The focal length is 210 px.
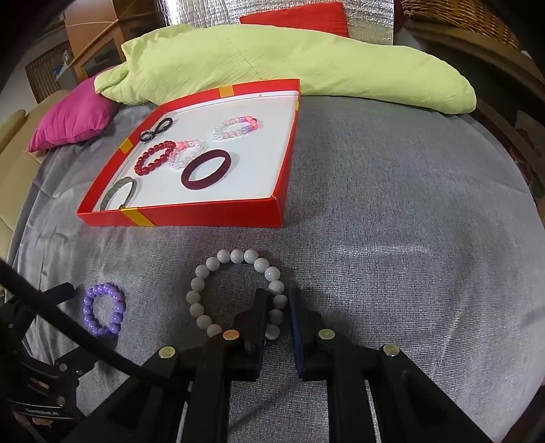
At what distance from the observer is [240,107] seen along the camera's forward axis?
263 mm

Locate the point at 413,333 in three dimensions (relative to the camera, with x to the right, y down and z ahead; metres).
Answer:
(0.084, 0.057, 0.099)

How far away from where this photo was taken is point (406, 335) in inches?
3.90

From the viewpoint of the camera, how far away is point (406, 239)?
13.2 cm

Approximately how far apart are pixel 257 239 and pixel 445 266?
142mm

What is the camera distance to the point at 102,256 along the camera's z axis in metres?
0.16

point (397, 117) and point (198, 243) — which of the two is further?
point (397, 117)

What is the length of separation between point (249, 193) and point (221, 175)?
3.7 cm

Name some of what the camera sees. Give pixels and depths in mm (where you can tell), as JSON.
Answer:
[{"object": "red box", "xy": [204, 216], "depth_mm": 145}, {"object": "white bead bracelet", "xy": [231, 256]}, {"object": "pale green quilt", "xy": [306, 61], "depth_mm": 245}, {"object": "pink pillow", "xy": [75, 119]}]

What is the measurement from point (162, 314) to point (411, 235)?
18.9 centimetres

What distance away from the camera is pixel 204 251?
0.480 ft

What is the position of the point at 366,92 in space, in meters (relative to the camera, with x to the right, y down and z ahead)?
(0.145, -0.237, 0.251)

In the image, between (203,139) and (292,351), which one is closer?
(292,351)

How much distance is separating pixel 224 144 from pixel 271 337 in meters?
0.20

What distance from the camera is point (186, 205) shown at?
13.5 cm

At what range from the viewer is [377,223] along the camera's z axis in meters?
0.14

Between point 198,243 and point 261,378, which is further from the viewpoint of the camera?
point 198,243

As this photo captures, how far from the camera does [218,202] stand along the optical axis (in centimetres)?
12.9
